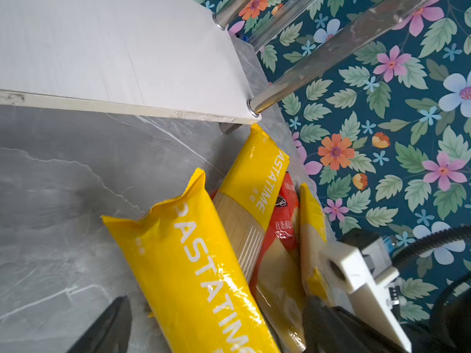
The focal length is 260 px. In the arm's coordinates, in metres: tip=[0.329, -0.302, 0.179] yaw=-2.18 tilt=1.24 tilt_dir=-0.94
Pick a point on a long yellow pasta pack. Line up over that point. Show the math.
Long yellow pasta pack: pixel (177, 249)
Going straight down, the gripper lands at: (63, 344)
Offset right in the image ≈ 0.037 m
Offset up in the image ≈ 0.054 m
Image right, in the arm's axes = (cos(yaw), sin(yaw)) = (cos(-2.18), sin(-2.18)) = (-0.572, -0.820)
Image up, in the arm's axes = (-sin(yaw), cos(yaw)) = (0.820, -0.572)
Move = offset right · image right + offset up · image up = 0.037 · (-0.572, -0.820) + 0.054 · (0.820, -0.572) = (0.023, -0.061) m
Goal = tip + move = (0.329, -0.302) + (0.023, -0.061) = (0.352, -0.363) m
Distance to move = √(0.023² + (-0.061)²) = 0.065 m
Lined up to begin with (within 0.02 m)? 0.065 ≥ 0.02, so no
